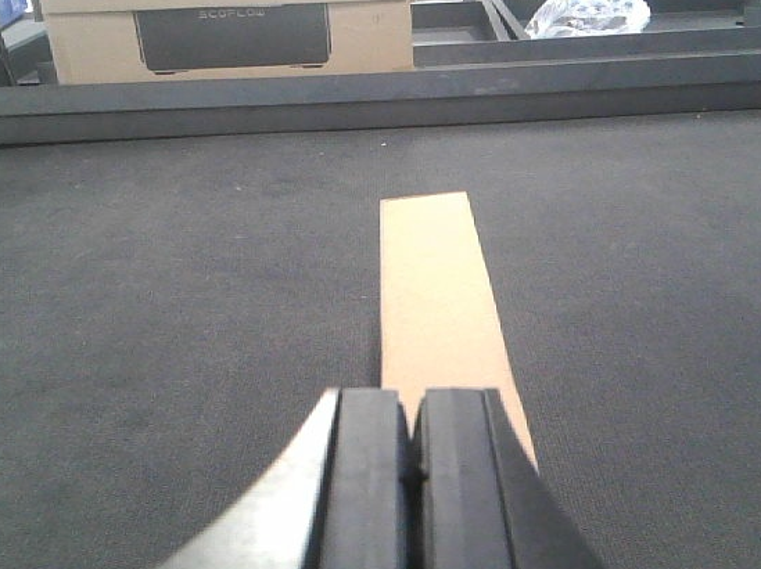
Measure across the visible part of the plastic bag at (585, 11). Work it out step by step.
Physical span: about 25.7 cm
Opposite edges: (536, 14), (649, 9)
Span in the image = sqrt((649 - 536)^2 + (14 - 9)^2) = 113 px
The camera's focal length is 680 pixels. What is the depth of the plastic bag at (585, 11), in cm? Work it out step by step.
Depth = focal length * physical span / span in the image = 680 * 25.7 / 113 = 154.7 cm
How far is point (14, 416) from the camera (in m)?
0.486
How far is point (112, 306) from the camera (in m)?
0.600
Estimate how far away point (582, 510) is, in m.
0.398
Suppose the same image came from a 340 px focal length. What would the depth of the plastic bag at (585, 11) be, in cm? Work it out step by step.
Depth = focal length * physical span / span in the image = 340 * 25.7 / 113 = 77.3 cm
